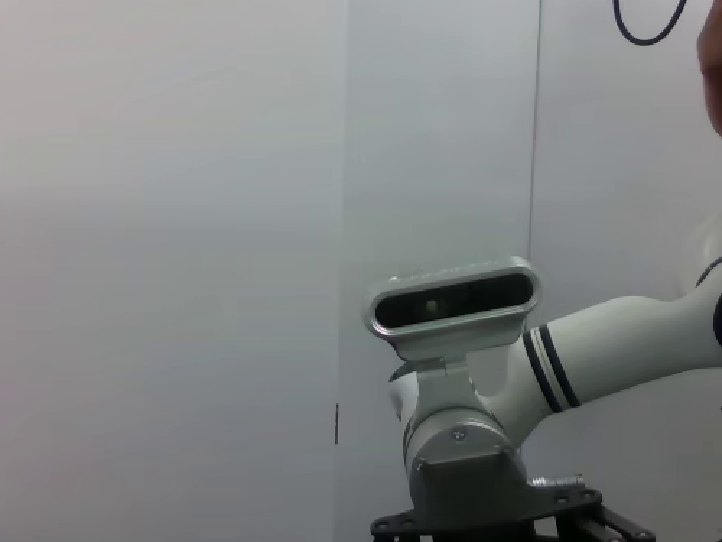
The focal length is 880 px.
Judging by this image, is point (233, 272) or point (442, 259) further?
point (442, 259)

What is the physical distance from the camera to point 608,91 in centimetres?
144.7

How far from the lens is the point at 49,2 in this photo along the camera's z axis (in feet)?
2.768

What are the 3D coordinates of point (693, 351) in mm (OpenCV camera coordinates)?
(228, 56, 621)

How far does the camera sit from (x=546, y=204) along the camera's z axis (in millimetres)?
1454

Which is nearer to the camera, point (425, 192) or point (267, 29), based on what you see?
point (267, 29)

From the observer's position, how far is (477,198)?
143.1cm

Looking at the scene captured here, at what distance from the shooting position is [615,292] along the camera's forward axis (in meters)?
1.490

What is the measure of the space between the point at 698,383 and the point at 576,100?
0.486 metres

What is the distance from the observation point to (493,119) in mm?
1422

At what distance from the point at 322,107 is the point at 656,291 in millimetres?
829

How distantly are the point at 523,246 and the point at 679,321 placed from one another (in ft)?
2.759

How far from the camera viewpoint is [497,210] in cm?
143.9

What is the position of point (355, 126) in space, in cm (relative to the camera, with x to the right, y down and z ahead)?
(-0.8, -22.6, 138.1)

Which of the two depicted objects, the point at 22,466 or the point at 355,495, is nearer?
the point at 22,466

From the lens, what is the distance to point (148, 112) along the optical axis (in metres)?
0.867

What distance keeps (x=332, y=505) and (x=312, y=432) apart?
3.11 inches

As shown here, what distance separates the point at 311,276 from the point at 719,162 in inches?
35.07

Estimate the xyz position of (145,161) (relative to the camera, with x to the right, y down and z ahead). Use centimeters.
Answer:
(-21.5, -10.9, 86.9)

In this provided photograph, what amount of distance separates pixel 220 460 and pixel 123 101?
1.224 ft

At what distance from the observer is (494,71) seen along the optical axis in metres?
1.410
